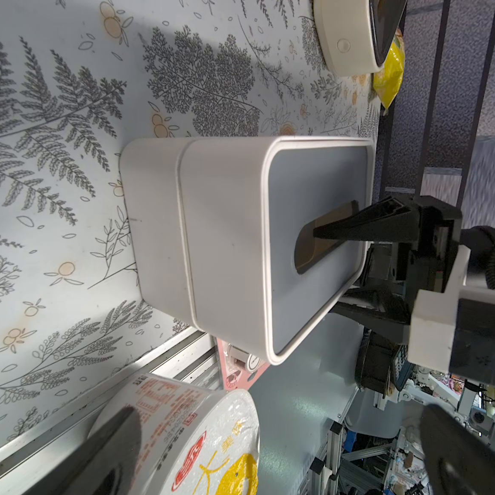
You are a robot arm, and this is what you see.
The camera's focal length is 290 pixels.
[INFO] end effector to the white tissue box at (226,248) axial: 0.077 m.
[INFO] the white tissue box at (226,248) left/right from fingers: 0.027 m left.
[INFO] vertical aim offset for the white tissue box at (226,248), gripper frame: 0.021 m up.
